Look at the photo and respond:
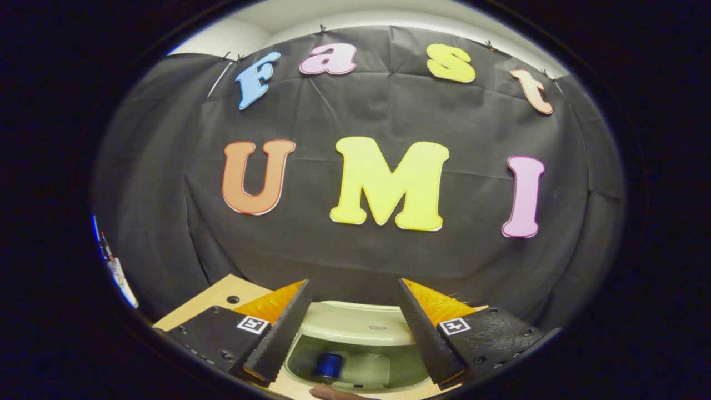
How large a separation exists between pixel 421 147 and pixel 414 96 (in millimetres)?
205

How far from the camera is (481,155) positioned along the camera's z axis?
420 millimetres

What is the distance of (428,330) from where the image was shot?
6.6 centimetres

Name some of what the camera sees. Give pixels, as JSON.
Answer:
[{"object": "blue pop can", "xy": [329, 364]}, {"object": "lid", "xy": [355, 325]}, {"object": "bin", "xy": [355, 356]}]

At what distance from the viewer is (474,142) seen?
42.2cm

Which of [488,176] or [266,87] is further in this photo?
[266,87]

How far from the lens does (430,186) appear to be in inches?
18.96

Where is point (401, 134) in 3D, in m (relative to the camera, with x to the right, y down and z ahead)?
(0.131, -0.243, 0.479)

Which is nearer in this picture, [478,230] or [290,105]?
[478,230]

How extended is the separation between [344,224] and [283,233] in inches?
8.44

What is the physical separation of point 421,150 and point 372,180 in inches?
7.11

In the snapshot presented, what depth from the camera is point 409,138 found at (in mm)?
477

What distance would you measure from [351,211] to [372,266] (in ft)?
0.712

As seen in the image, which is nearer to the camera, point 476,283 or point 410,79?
point 410,79

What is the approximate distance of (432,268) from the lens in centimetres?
50.0

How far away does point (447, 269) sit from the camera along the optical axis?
487mm

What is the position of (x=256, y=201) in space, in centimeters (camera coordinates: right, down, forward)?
(-34.5, -1.5, 53.9)

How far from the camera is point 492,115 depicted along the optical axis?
14.85 inches
